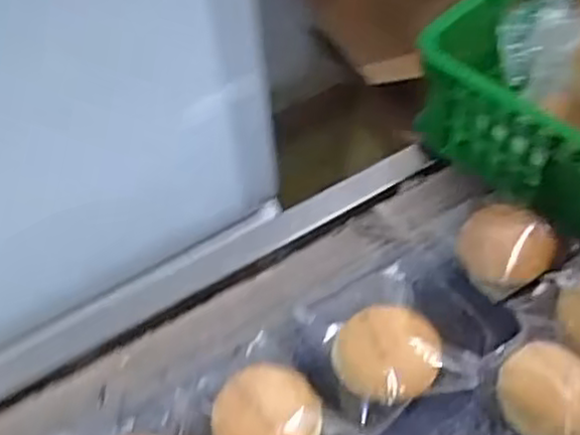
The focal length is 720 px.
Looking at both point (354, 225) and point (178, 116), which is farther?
point (178, 116)

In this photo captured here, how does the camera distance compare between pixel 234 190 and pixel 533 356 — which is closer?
pixel 533 356

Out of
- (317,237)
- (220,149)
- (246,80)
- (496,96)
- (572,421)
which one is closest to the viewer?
(572,421)

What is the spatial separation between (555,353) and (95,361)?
45.4 centimetres

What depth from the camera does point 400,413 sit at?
2.208 ft

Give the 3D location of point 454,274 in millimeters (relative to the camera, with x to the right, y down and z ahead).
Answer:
(172, 60, 765)

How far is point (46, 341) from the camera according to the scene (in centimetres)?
81.3

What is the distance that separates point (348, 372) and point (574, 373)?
0.203 m

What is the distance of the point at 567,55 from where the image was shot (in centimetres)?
84.5

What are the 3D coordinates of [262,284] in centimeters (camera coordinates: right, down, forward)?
(-3.1, 7.4, 79.6)

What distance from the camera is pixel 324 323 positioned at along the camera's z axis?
29.49 inches

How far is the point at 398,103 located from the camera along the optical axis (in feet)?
4.891

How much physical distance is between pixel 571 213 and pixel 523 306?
0.137m

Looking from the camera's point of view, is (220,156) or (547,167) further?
(220,156)

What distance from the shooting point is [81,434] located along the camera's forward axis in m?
0.693

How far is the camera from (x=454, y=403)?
0.674 meters

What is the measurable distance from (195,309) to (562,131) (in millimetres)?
415

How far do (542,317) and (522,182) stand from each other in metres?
0.161

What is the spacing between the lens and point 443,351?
696mm

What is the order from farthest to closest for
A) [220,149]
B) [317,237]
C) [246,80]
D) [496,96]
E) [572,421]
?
[220,149] > [246,80] > [317,237] > [496,96] > [572,421]

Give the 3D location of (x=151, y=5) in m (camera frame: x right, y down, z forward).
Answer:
(-0.175, -0.268, 0.907)

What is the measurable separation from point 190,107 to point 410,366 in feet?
1.645

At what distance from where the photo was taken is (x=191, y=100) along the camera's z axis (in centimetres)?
99.1
